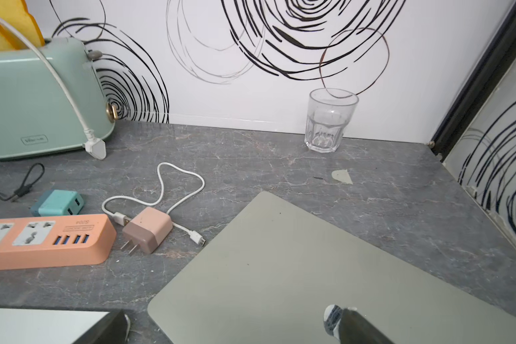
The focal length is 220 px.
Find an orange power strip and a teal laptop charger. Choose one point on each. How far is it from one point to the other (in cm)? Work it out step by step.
Orange power strip: pixel (48, 241), depth ≈ 25.2 cm
Teal laptop charger: pixel (59, 202), depth ≈ 30.2 cm
Offset in the image plane ≈ 4.7 cm
Depth offset = 30.2 − 25.2 = 5.0 cm
Total distance = √(offset in the image plane² + depth offset²) = √(4.7² + 5.0²) = 6.9 cm
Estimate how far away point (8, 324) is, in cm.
20.5
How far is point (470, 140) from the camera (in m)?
0.425
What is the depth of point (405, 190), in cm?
36.2
